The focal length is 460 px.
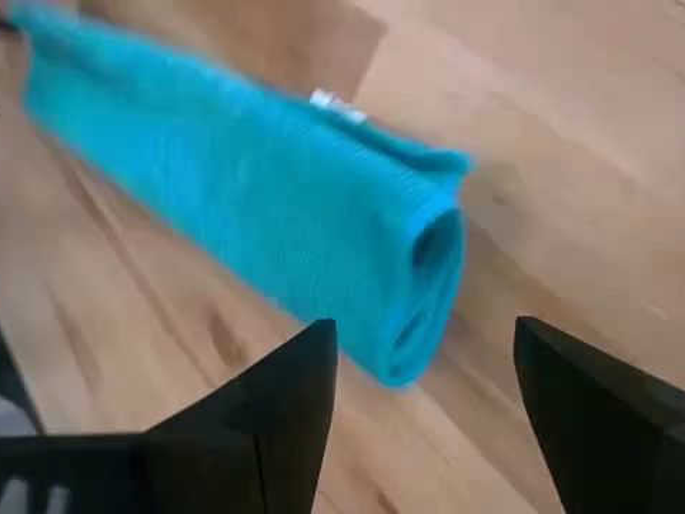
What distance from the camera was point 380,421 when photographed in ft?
0.54

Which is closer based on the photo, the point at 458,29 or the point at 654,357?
the point at 654,357

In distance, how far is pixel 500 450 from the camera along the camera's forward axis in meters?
0.14

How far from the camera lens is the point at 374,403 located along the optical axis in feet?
0.54

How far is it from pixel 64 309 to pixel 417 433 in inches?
11.76

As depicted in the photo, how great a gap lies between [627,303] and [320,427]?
0.264 feet

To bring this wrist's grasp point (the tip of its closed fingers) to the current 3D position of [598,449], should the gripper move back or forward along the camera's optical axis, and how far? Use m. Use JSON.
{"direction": "back", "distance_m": 0.040}

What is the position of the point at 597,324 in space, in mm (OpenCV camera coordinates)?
(66, 18, 114)

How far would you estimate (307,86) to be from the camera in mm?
173

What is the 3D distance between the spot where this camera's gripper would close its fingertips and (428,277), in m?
0.03

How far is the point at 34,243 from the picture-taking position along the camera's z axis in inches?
15.04

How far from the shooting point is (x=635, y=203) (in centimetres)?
10.6

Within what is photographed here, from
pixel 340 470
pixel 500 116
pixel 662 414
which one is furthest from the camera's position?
pixel 340 470

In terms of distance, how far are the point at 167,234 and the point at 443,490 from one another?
179 mm

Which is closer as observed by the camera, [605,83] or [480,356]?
[605,83]

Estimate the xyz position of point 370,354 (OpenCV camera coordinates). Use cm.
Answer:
(0.9, 3.0, 14.3)

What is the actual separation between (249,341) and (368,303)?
8.7 cm

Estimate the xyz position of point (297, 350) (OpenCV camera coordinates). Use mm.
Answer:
(-8, 17, 86)

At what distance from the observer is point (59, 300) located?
35.8cm

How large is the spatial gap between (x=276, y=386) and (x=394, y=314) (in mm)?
68

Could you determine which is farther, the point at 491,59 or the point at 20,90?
the point at 20,90

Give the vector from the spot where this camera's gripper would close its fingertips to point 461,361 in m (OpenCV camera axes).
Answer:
(0.016, 0.013, 0.033)

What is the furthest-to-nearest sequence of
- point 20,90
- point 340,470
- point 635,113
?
1. point 20,90
2. point 340,470
3. point 635,113

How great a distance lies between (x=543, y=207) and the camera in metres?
0.12

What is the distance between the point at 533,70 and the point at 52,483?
0.13 meters

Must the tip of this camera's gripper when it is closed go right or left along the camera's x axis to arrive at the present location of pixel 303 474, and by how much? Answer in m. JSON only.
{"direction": "left", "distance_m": 0.027}

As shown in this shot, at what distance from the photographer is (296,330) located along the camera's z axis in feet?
0.62
